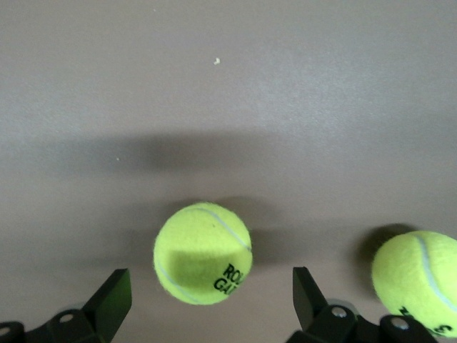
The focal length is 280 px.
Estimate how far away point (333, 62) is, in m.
0.196
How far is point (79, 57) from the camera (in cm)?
20.4
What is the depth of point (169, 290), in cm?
17.4
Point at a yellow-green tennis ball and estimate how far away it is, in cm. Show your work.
Location: (202, 246)
Opposite edges: (203, 203), (203, 304)
Span in pixels = 304 − 203 = 101 px
Real span ≈ 6.3 cm
Depth = focal length × real span / span in pixels = 280 × 6.3 / 101 = 17.5 cm
